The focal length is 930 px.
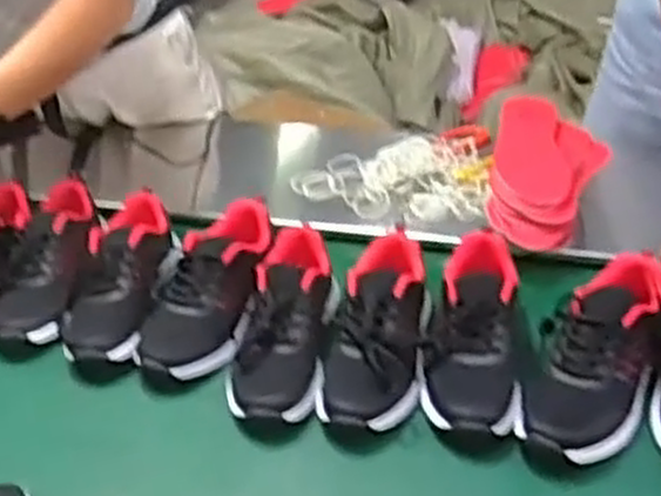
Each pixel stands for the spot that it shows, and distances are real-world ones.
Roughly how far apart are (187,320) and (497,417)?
35.2 centimetres

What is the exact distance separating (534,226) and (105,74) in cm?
63.2

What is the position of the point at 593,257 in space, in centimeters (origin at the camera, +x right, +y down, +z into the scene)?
(29.4, 1.1, 104.7)

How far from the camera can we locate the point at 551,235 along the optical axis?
1.073 metres

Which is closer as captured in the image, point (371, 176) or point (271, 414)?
point (271, 414)

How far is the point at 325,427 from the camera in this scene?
0.924m

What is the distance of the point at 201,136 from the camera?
135.6 cm

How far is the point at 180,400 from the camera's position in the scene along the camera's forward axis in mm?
973

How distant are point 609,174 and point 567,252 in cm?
32.7

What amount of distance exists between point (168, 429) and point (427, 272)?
328 millimetres

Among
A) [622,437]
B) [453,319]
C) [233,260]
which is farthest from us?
[233,260]

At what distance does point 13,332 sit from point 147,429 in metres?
0.198

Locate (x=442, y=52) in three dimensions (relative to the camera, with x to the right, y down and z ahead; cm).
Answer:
(26.5, -46.6, 222.1)

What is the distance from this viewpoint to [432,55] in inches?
87.24

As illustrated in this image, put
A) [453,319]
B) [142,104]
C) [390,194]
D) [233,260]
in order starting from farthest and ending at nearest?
1. [142,104]
2. [390,194]
3. [233,260]
4. [453,319]

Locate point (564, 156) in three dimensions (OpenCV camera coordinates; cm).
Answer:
(28.7, -11.2, 114.9)

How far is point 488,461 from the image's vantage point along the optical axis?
879 mm

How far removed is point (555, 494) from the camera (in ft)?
2.727

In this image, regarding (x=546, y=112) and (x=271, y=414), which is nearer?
(x=271, y=414)

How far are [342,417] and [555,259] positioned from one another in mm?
344

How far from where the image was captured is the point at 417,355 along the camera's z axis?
3.111 feet

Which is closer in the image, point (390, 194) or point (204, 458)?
point (204, 458)

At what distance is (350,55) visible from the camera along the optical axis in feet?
7.005
